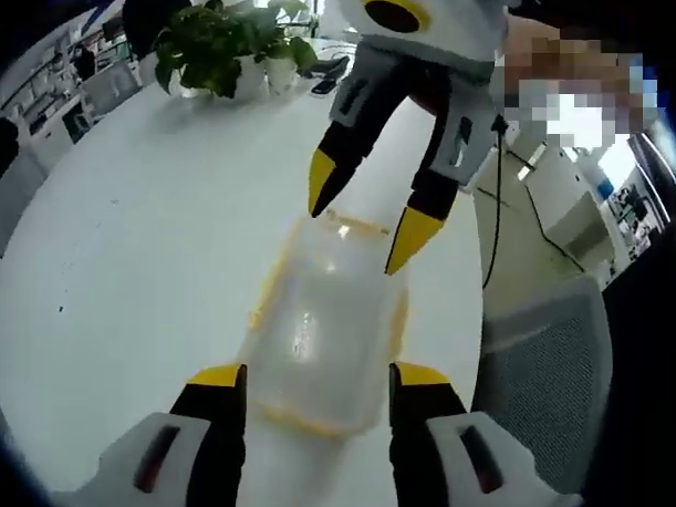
Check whether the distance from the camera to the surface at <372, 192> is below 19 inches. Yes or no?
Yes
Where along the depth axis is the surface at <361, 279>, counting from the camera? Give it in inches. Number only.
11
For the surface at <252, 61> and the surface at <339, 300>, how much farther from the camera is the first? Give it in inches. Number only.
4
What distance separates the surface at <182, 344> from the camera? Give it in inches. Number only.
8
